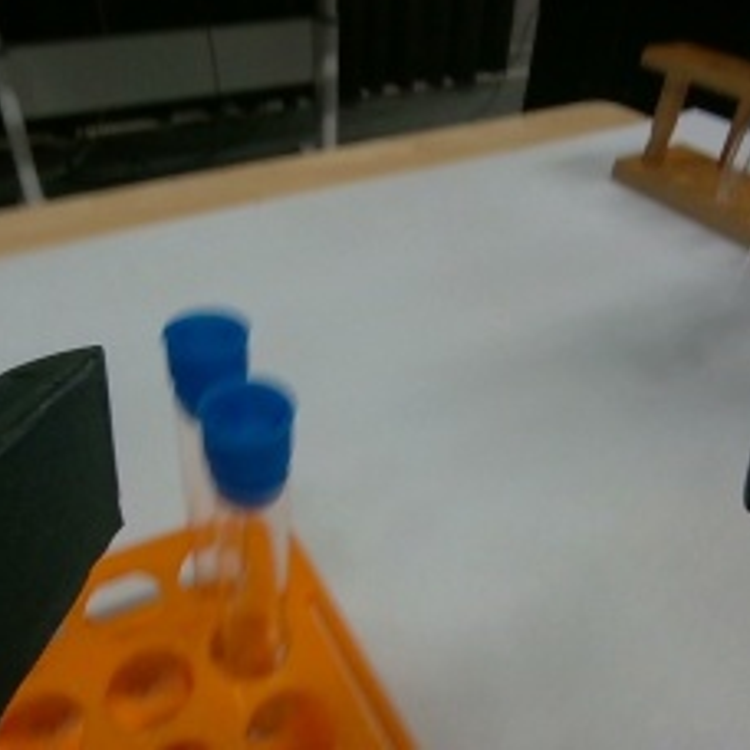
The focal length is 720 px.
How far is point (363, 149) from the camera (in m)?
0.562
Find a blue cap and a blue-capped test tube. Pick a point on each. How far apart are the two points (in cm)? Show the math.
Blue cap: pixel (245, 409), depth ≈ 12.3 cm
Blue-capped test tube: pixel (208, 333), depth ≈ 13.8 cm
Gap across the image ≈ 1.6 cm
Depth gap = 13.8 - 12.3 = 1.5 cm
Straight-line distance = sqrt(gap across the image^2 + depth gap^2) = sqrt(1.6^2 + 1.5^2) = 2.2 cm
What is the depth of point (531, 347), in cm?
33.4
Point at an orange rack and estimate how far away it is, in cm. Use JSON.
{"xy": [126, 689], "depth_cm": 15.4}
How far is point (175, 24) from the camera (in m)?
1.879
